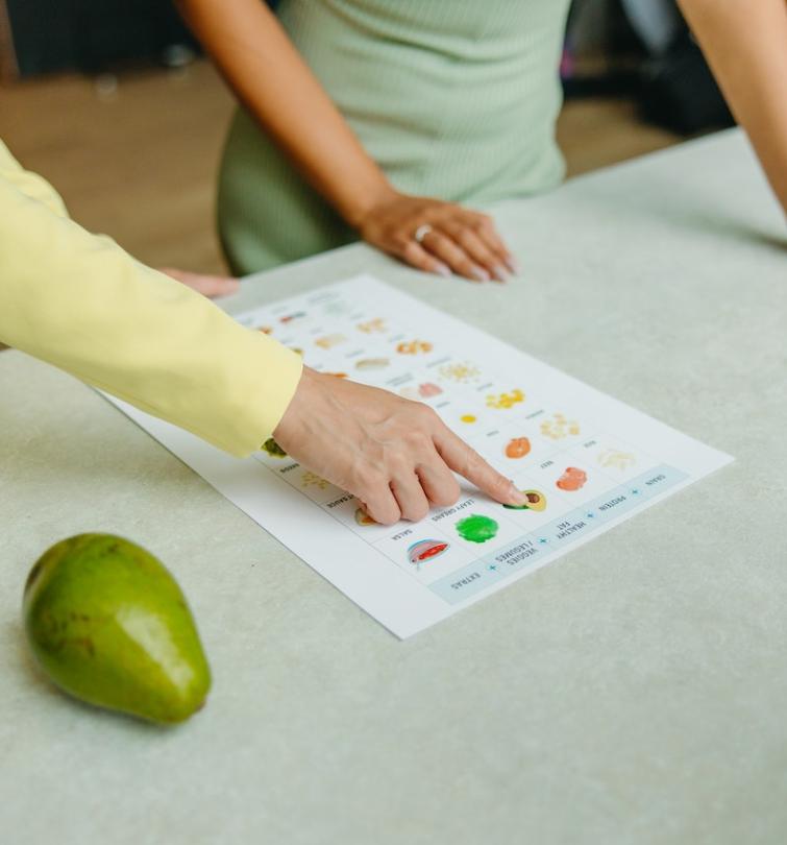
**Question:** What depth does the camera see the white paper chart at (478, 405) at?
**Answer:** 1.119 m

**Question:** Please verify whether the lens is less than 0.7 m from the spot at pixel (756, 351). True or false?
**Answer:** false

